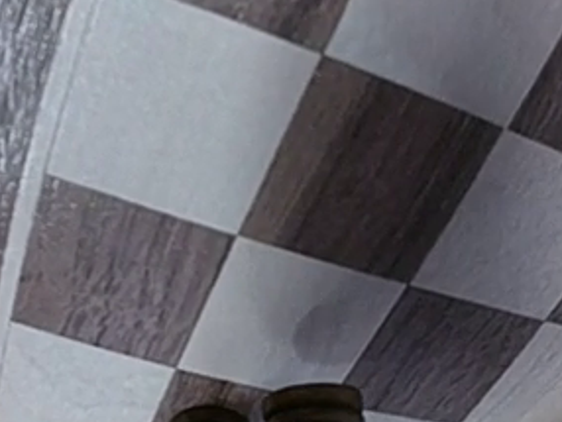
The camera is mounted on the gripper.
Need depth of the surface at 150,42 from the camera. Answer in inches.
I'd say 3.2in.

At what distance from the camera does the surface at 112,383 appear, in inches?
I'd say 4.5in.

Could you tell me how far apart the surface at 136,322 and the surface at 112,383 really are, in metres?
Around 0.016m, point to point.

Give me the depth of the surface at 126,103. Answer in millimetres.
Looks like 86mm.

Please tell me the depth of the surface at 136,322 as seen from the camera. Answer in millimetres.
Maybe 107mm.

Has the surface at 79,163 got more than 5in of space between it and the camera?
No.

